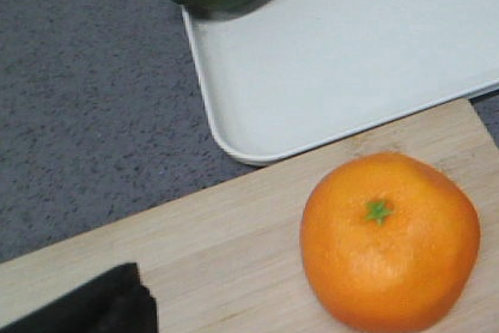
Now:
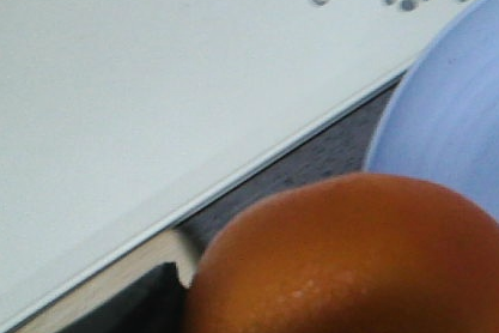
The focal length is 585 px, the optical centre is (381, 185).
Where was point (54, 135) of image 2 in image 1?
[373, 46]
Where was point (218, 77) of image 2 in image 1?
[492, 29]
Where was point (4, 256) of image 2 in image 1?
[333, 106]
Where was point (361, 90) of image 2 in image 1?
out of view
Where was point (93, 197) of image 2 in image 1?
[399, 82]
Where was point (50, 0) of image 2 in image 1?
out of view
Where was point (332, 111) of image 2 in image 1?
out of view
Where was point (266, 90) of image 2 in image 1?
out of view
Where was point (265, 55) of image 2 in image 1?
out of view
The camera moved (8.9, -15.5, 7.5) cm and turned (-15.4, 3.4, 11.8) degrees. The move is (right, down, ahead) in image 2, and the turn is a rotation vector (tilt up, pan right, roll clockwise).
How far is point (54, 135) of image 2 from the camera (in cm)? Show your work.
In image 1: (373, 46)
Lens distortion: small
With the camera's turn undone = (373, 46) rotated by (15.4, -3.4, -11.8) degrees = (287, -127)
Parallax in y = -127 − 135 = -262 px
Pixels from centre = -127 − 185 = -312 px
Depth = (focal length × move down − pixels from centre × move ahead) ÷ parallax = (585 × (-15.5) − (-312) × 7.5) ÷ (-262) = (-9067.5 − (-2340)) ÷ (-262) = -6727.5 ÷ (-262) = 25.7 cm
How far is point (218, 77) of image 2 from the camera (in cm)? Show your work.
In image 1: (492, 29)
Lens distortion: small
With the camera's turn undone = (492, 29) rotated by (15.4, -3.4, -11.8) degrees = (412, -173)
Parallax in y = -173 − 77 = -250 px
Pixels from centre = -173 − 185 = -358 px
Depth = (focal length × move down − pixels from centre × move ahead) ÷ parallax = (585 × (-15.5) − (-358) × 7.5) ÷ (-250) = (-9067.5 − (-2685)) ÷ (-250) = -6382.5 ÷ (-250) = 25.5 cm
